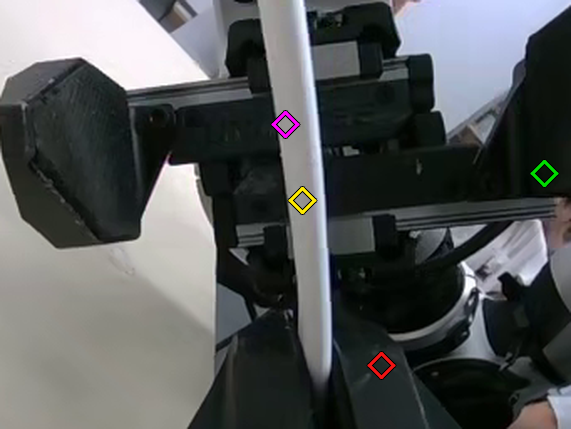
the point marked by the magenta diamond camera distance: 6.7 centimeters
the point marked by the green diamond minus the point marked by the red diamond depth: 5.4 centimeters
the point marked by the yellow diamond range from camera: 6.9 centimeters
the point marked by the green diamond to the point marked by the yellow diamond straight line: 7.3 centimeters
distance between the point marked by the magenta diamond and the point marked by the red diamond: 2.8 centimeters
